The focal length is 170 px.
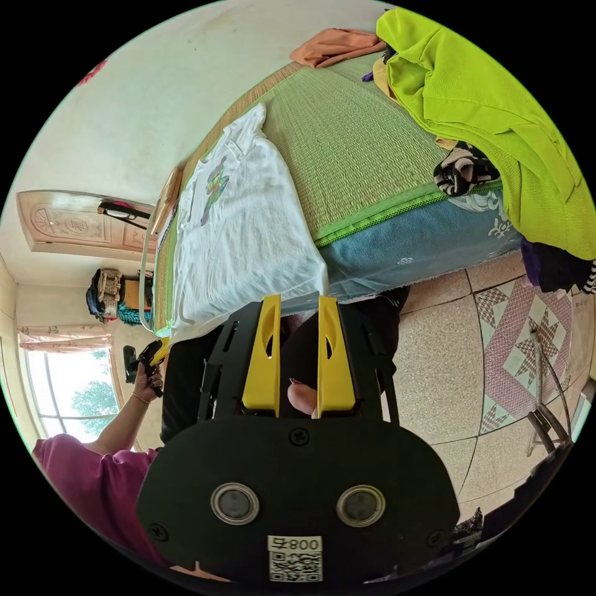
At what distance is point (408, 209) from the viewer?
0.447 ft

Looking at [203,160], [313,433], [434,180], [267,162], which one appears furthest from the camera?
[203,160]

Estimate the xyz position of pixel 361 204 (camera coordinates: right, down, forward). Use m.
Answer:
(0.066, -0.105, 0.164)

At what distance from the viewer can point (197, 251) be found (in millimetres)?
409

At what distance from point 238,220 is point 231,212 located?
0.045m

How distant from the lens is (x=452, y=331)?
0.459 metres

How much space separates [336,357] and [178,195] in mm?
1082

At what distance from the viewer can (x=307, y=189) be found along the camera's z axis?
0.695 feet

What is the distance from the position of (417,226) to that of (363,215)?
59 millimetres

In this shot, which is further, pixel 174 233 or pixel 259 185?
pixel 174 233

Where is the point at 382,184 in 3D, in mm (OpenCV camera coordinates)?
(88, -126, 150)

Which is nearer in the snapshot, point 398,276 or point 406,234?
point 406,234

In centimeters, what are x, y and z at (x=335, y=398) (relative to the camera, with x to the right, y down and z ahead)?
(1.4, 3.8, 6.1)

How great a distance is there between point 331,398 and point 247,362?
1.54 inches

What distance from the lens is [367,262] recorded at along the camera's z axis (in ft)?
0.681

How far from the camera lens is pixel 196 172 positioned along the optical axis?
0.522 m

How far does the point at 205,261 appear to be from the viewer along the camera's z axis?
37.0 centimetres

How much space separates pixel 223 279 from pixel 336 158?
275 millimetres

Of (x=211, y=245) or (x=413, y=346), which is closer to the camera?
(x=211, y=245)

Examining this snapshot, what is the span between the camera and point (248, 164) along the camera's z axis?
0.983 ft

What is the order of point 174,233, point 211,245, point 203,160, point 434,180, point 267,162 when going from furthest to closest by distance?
1. point 174,233
2. point 203,160
3. point 211,245
4. point 267,162
5. point 434,180

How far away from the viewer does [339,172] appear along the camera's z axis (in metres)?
0.182

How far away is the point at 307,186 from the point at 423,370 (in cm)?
67.4
